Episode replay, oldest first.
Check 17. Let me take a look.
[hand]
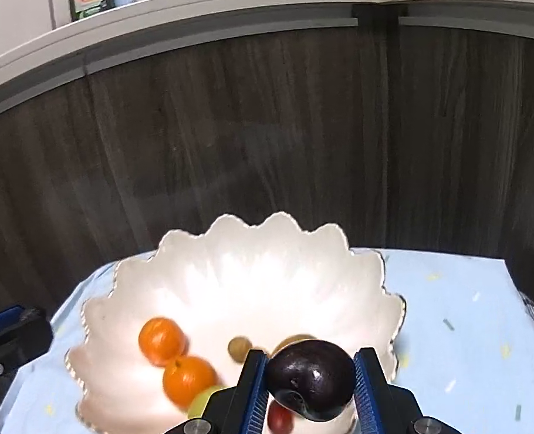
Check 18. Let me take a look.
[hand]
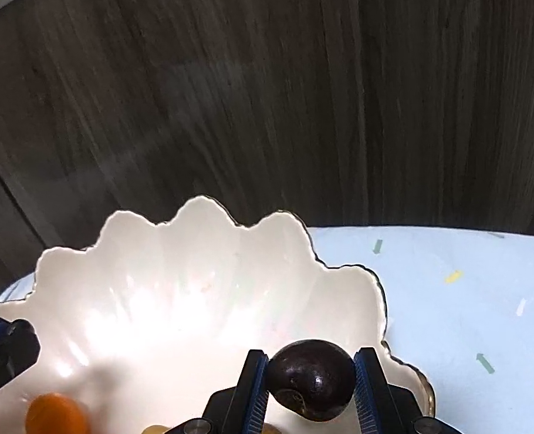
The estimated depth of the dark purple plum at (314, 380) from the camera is 10cm.
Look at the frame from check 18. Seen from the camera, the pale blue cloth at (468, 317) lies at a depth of 20cm.
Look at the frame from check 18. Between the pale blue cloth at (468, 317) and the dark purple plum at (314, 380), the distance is 15cm.
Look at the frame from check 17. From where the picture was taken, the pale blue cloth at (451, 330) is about 29cm away.
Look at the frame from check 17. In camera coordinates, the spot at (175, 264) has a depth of 38cm.
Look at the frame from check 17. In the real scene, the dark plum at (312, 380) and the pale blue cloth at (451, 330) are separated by 26cm, point to point.
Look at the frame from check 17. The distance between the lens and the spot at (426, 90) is 46cm.
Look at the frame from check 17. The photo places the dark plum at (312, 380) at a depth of 10cm.
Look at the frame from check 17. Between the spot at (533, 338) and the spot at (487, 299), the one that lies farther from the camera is the spot at (487, 299).
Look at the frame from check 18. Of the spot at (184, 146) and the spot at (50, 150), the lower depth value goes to the spot at (50, 150).
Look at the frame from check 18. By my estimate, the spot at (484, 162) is 30cm from the camera.
